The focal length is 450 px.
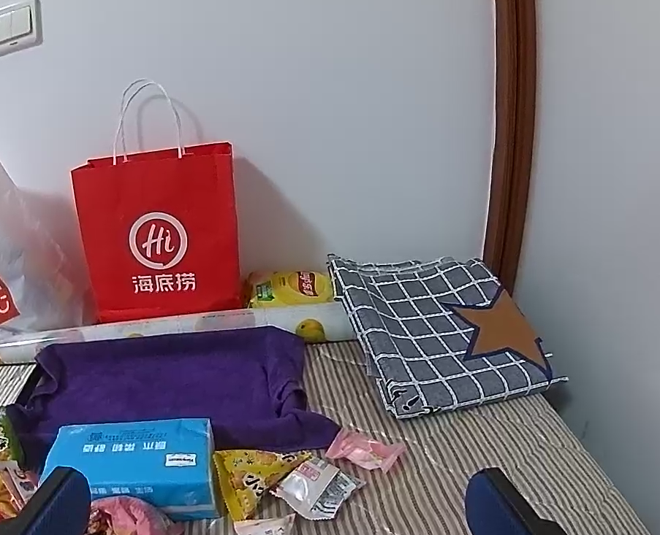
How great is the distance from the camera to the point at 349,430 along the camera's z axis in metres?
0.450

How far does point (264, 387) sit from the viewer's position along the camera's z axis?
1.718 ft

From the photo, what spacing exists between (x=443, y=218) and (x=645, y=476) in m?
0.546

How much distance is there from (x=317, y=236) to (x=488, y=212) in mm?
327

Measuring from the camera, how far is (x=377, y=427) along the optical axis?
0.478 metres

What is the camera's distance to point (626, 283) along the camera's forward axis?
51.0cm

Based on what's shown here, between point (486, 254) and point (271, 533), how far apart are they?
670 millimetres

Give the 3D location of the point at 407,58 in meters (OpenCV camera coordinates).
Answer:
(0.133, -0.348, 0.681)

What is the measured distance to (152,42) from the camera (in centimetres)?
59.2

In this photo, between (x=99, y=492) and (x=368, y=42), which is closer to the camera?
(x=99, y=492)

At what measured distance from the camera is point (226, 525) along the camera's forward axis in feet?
1.112

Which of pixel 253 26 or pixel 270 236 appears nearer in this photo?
pixel 253 26

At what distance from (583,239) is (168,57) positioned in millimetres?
674

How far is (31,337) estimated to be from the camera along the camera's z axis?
555 mm

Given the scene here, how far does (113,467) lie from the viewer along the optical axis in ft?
1.048

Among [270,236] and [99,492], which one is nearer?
[99,492]

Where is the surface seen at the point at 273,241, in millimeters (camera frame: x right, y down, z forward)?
(-94, -45, 757)

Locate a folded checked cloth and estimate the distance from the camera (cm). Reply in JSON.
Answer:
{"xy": [439, 333], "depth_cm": 61.1}

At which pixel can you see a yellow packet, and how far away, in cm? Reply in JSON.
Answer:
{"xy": [247, 475], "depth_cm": 35.0}
